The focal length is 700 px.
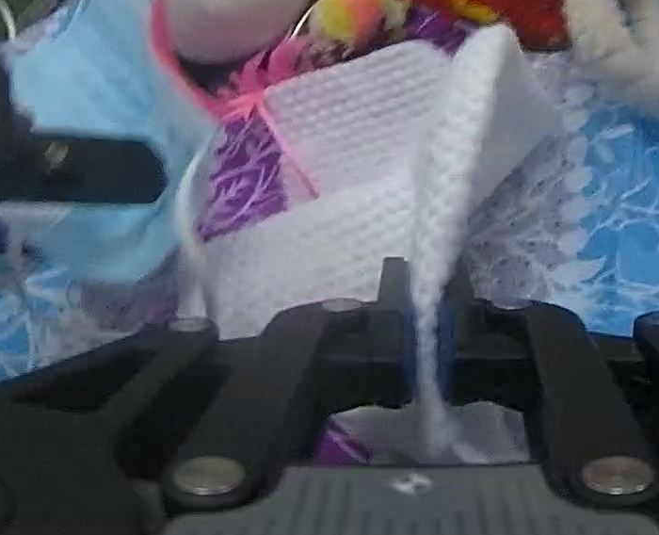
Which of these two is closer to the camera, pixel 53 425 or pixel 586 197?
pixel 53 425

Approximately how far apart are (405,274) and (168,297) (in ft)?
0.333

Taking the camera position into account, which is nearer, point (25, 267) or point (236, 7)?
point (236, 7)

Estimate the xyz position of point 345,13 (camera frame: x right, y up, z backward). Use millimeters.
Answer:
(4, 80, -210)

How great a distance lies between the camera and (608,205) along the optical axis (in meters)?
0.171

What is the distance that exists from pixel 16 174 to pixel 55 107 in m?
0.135

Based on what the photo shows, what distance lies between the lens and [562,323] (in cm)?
9.3

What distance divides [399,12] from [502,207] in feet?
0.251

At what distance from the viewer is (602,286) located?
16.1 centimetres

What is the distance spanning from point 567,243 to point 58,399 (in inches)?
5.22

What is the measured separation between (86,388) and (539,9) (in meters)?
0.175

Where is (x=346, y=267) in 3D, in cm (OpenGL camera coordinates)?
(0.4, 0.0, -15.2)

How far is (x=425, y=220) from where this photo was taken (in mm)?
128

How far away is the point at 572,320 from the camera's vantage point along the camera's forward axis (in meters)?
0.094

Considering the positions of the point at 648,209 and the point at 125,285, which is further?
the point at 125,285

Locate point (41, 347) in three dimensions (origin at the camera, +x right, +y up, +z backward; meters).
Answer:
(-0.092, -0.029, -0.211)

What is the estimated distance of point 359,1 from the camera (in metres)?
0.210

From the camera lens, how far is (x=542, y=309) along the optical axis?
0.326 feet

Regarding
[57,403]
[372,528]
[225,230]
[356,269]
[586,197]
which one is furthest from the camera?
[225,230]

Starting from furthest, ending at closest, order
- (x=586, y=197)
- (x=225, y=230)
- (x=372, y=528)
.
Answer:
(x=225, y=230), (x=586, y=197), (x=372, y=528)

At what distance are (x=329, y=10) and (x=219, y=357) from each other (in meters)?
0.151

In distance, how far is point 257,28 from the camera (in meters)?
0.212

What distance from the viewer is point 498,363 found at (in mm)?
94
